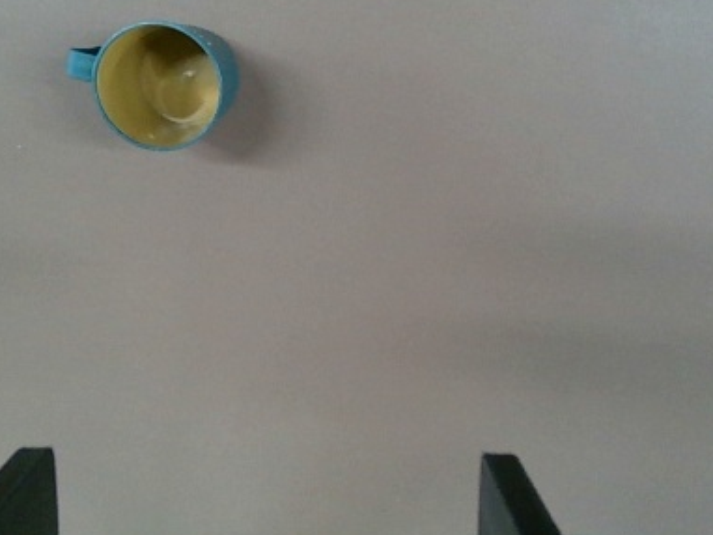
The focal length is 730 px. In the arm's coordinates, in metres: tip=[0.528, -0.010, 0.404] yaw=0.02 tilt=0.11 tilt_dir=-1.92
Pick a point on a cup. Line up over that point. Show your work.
Cup: pixel (161, 77)
Going straight down, the gripper lands at: (323, 169)
Offset right in the image ≈ -0.122 m
Offset up in the image ≈ 0.071 m
Image right, in the arm's axes = (cos(yaw), sin(yaw)) = (cos(0.02), sin(0.02)) = (1.000, 0.020)
Image up, in the arm's axes = (-sin(yaw), cos(yaw)) = (-0.020, 1.000)
Move = offset right * image right + offset up * image up = -0.122 * (1.000, 0.020) + 0.071 * (-0.020, 1.000) = (-0.123, 0.069) m
New position = tip + move = (0.528, -0.010) + (-0.123, 0.069) = (0.405, 0.059) m
Length of the move = sqrt((-0.123)^2 + 0.069^2) = 0.141 m
Lined up before moving (within 0.02 m)? 0.141 >= 0.02, so no
